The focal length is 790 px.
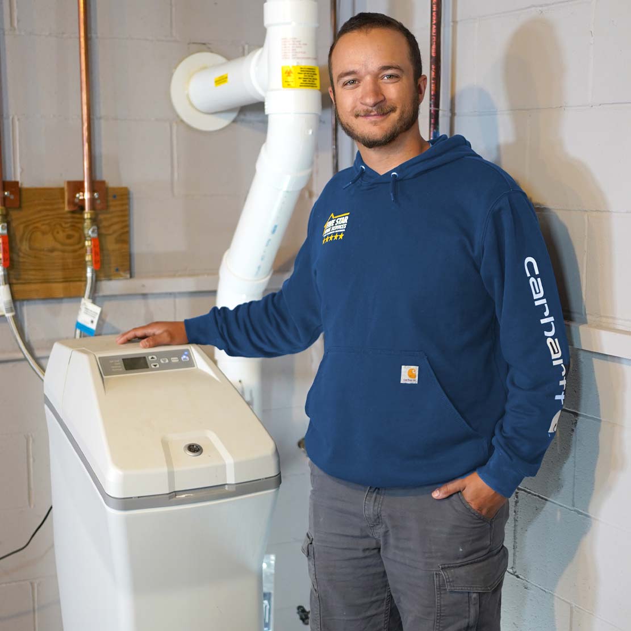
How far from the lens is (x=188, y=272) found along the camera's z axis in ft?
6.89

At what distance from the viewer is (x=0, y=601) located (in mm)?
1992

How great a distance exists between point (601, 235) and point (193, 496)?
0.82 metres

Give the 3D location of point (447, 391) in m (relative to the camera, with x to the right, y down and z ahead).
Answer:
(0.22, 0.13, 1.31)

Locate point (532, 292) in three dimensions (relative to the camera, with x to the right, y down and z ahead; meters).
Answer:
(0.33, -0.04, 1.22)

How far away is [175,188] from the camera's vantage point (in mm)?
2061

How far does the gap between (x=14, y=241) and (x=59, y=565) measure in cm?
76

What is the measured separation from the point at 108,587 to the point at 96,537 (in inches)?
3.4

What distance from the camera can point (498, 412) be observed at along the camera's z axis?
4.38 feet

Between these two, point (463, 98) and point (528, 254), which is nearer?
point (528, 254)

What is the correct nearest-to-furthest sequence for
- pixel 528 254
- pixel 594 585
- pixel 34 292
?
pixel 528 254 < pixel 594 585 < pixel 34 292

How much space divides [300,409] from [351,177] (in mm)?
960

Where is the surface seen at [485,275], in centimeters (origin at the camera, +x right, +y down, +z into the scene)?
(27, -6, 127)

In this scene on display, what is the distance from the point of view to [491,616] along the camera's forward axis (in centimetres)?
135

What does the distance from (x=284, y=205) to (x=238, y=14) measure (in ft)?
1.90

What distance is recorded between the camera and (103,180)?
197 centimetres

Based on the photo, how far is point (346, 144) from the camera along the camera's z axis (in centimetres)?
214

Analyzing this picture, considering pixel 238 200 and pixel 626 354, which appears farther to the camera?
pixel 238 200

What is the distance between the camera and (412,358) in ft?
4.30

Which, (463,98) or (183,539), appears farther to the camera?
(463,98)

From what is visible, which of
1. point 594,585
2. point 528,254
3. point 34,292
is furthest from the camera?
point 34,292

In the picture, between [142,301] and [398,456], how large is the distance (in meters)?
0.97

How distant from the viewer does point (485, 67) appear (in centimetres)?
161
